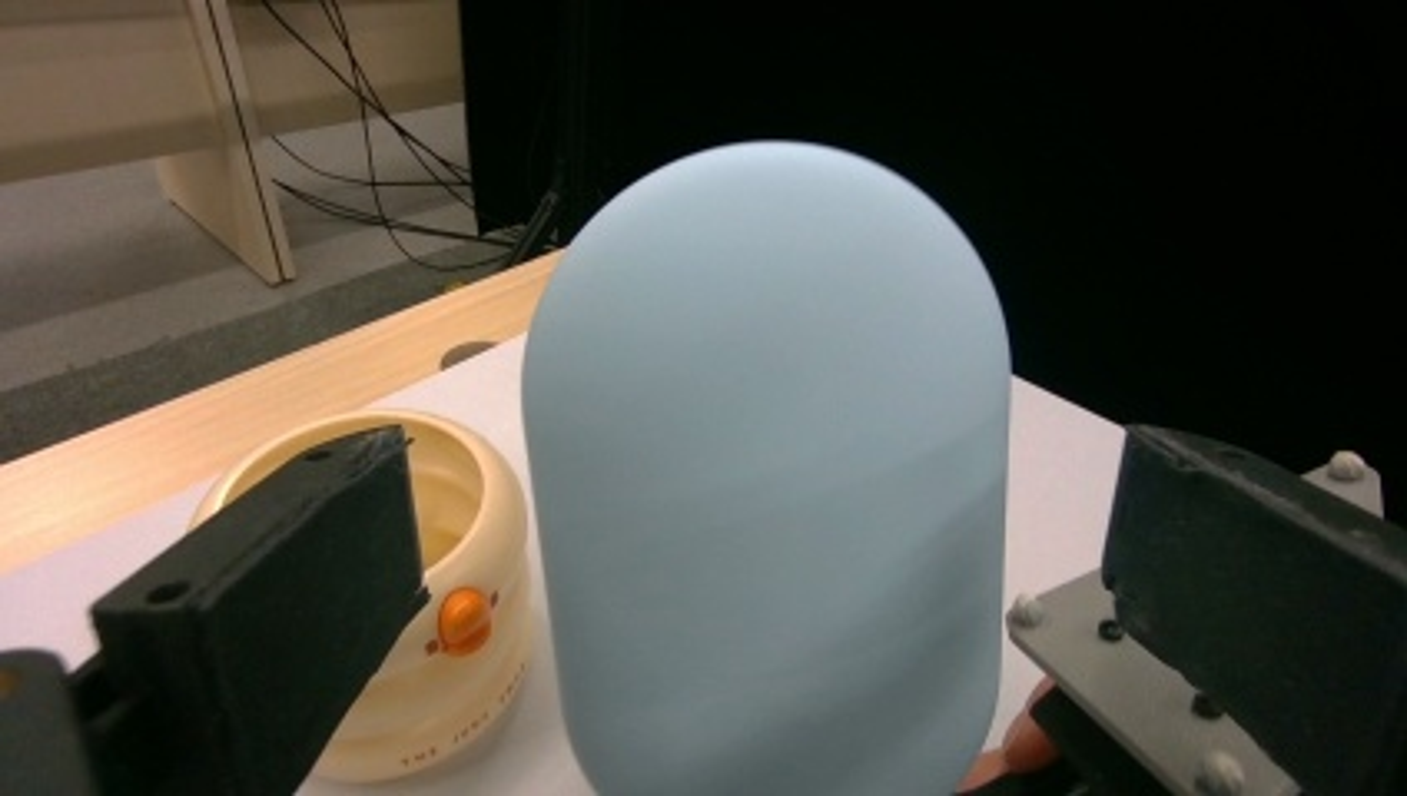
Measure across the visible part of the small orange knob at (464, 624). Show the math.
Physical size ~ 2.1 cm
Edges: (464, 588), (464, 655)
Size in pixels = 655 - 588 = 67 px
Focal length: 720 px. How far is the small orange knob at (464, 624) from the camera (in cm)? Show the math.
Depth = focal length * physical size / size in pixels = 720 * 2.1 / 67 = 22.6 cm
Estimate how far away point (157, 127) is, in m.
1.33
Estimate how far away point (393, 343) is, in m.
0.49
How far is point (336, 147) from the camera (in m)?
2.12
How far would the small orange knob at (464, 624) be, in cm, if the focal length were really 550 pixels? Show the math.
Depth = focal length * physical size / size in pixels = 550 * 2.1 / 67 = 17.2 cm
